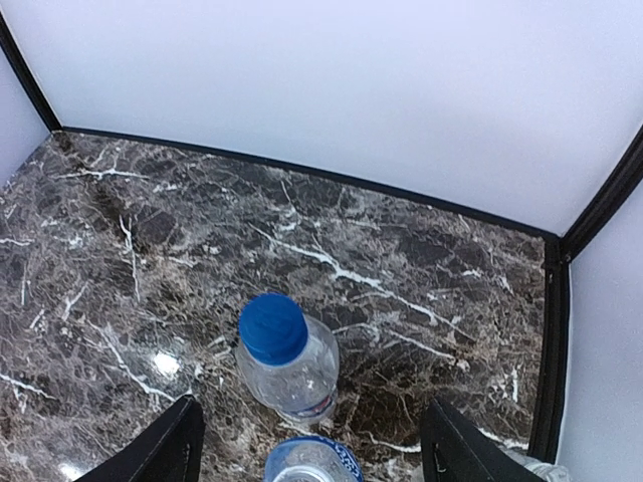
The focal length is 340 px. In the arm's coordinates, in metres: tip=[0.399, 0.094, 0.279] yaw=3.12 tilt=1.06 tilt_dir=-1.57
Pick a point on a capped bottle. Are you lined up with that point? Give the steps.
Capped bottle: pixel (291, 367)
Spot straight below the gripper: (326, 442)
Error right in the image ≈ -0.013 m
Error up in the image ≈ 0.031 m
Image right, in the arm's axes = (cos(yaw), sin(yaw)) = (cos(3.12), sin(3.12)) = (-1.000, 0.022)
Image up, in the arm's axes = (-sin(yaw), cos(yaw)) = (-0.022, -1.000)
Move = error right × image right + error up × image up = -0.013 × (-1.000, 0.022) + 0.031 × (-0.022, -1.000) = (0.012, -0.031) m
Target = tip + move = (0.399, 0.094) + (0.012, -0.031) = (0.411, 0.063) m
Length of the move = √(0.012² + (-0.031)²) = 0.033 m
Lined up (within 0.02 m)? 0.033 ≥ 0.02, so no
